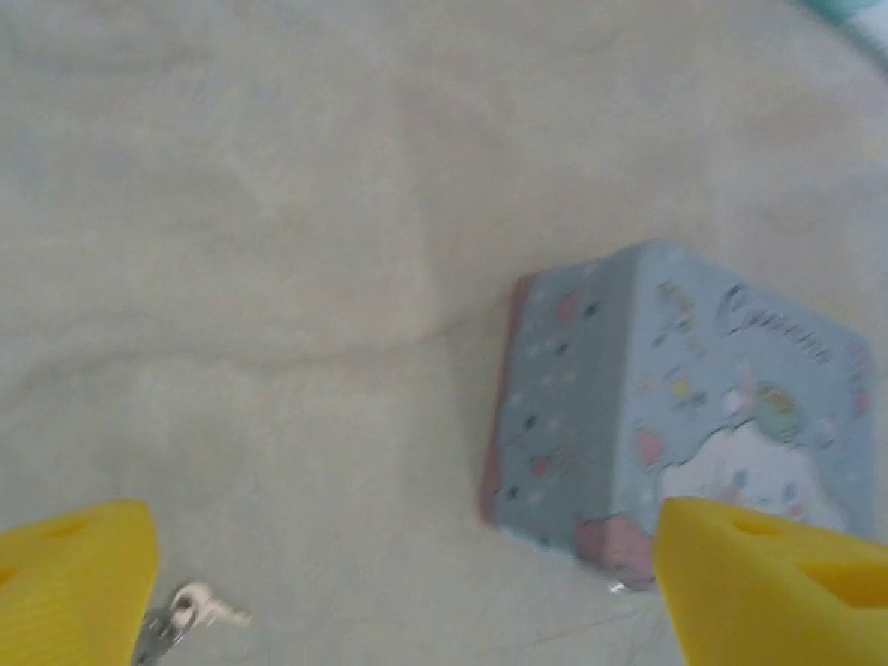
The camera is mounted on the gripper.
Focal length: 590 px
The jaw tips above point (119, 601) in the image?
Yes
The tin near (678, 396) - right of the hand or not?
Yes
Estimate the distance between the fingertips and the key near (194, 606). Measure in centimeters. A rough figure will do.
15 centimetres
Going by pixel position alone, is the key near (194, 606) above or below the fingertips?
Below
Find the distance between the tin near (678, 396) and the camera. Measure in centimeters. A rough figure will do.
22 centimetres
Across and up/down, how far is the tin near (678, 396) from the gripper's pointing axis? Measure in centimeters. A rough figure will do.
Right: 11 centimetres and down: 6 centimetres
